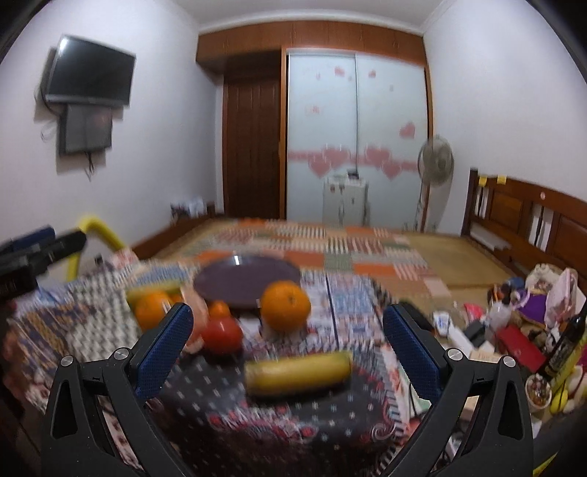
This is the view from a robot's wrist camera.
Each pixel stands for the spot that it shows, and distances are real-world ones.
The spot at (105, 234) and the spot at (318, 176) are 1.92 m apart.
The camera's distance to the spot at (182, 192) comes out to 2.15 m.
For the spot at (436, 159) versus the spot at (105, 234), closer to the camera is the spot at (105, 234).
